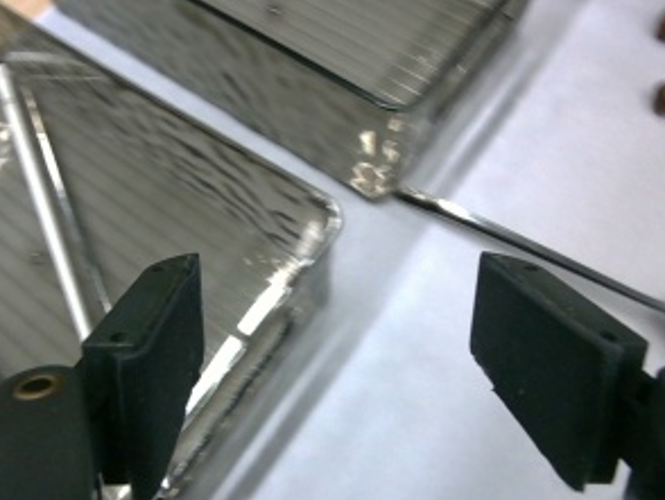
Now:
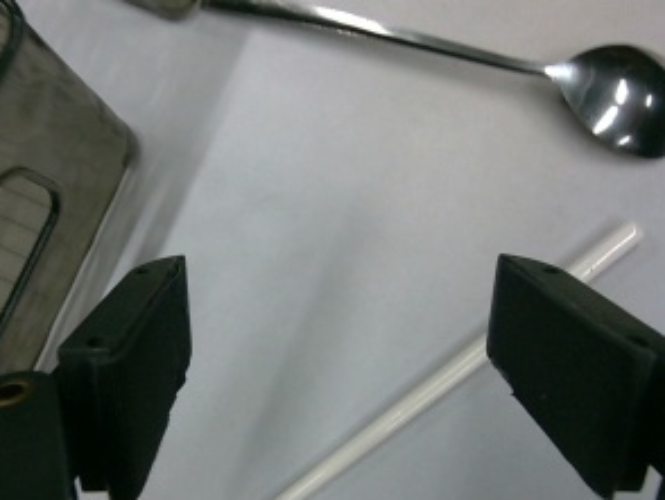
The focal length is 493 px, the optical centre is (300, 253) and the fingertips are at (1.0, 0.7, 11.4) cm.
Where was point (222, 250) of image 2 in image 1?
[384, 392]
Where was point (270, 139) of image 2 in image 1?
[435, 311]
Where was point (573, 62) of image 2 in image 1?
out of view
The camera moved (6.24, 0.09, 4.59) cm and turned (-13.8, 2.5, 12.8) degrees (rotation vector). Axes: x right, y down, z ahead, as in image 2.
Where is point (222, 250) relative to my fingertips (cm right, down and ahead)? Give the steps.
Same point in image 1: (384, 392)
Lens distortion: small
Corrected for the turn = (384, 392) rotated by (13.8, -2.5, -12.8) degrees = (374, 252)
Parallax in x = 374 - 222 = 152 px
Pixels from centre = 374 - 300 = 74 px
Depth = (focal length * move right - pixels from centre * move ahead) / parallax = (493 * 6.24 - 74 * 4.59) / 152 = (3076.32 - 339.66) / 152 = 2736.66 / 152 = 18.0 cm
Right of the camera = (x - centre x) * depth / focal length = (222 - 300) * 18.0 / 493 = -2.8 cm
Down from the camera = (y - centre y) * depth / focal length = (250 - 253) * 18.0 / 493 = -0.1 cm
Offset = (right, down, depth) - fingertips = (-2.8, -0.1, 18.0) - (1.0, 0.7, 11.4) = (-3.8, -0.8, 6.6) cm
Between the fingers? no
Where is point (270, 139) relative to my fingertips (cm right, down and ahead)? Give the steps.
Same point in image 1: (435, 311)
Lens distortion: small
Corrected for the turn = (435, 311) rotated by (13.8, -2.5, -12.8) degrees = (409, 164)
Parallax in x = 409 - 270 = 139 px
Pixels from centre = 409 - 300 = 109 px
Depth = (focal length * move right - pixels from centre * move ahead) / parallax = (493 * 6.24 - 109 * 4.59) / 139 = (3076.32 - 500.31) / 139 = 2576.01 / 139 = 18.5 cm
Right of the camera = (x - centre x) * depth / focal length = (270 - 300) * 18.5 / 493 = -1.1 cm
Down from the camera = (y - centre y) * depth / focal length = (139 - 253) * 18.5 / 493 = -4.3 cm
Offset = (right, down, depth) - fingertips = (-1.1, -4.3, 18.5) - (1.0, 0.7, 11.4) = (-2.1, -5.0, 7.1) cm
Between the fingers? no
